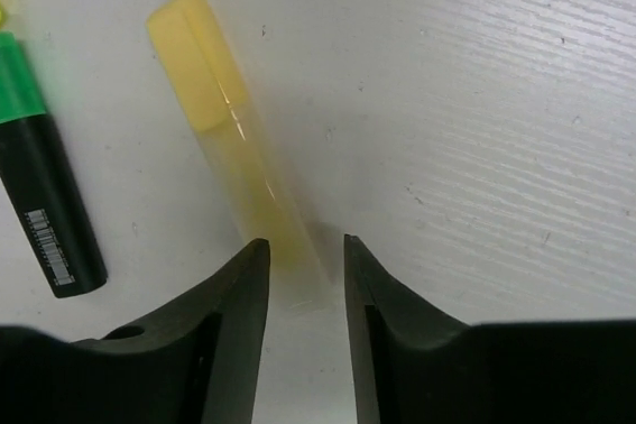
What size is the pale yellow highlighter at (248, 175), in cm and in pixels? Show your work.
Actual size ≈ 12.1 cm
Edge pixels: (170, 2), (307, 306)
Size in pixels = √((307 - 170)² + (306 - 2)²) = 333 px
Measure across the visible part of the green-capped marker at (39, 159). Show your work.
Actual size ≈ 2.5 cm
Edge pixels: (1, 176), (63, 150)
Size in pixels = √((63 - 1)² + (176 - 150)²) = 67 px
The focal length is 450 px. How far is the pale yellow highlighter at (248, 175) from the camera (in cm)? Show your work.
Depth = focal length × actual size / size in pixels = 450 × 12.1 / 333 = 16.4 cm
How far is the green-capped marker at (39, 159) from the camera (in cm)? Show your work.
Depth = focal length × actual size / size in pixels = 450 × 2.5 / 67 = 16.8 cm
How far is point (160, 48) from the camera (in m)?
0.156
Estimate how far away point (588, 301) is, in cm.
15.0
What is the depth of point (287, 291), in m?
0.171
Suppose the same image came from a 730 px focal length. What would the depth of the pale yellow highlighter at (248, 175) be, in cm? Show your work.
Depth = focal length × actual size / size in pixels = 730 × 12.1 / 333 = 26.5 cm
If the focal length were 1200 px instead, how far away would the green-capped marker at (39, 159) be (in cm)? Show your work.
Depth = focal length × actual size / size in pixels = 1200 × 2.5 / 67 = 44.8 cm
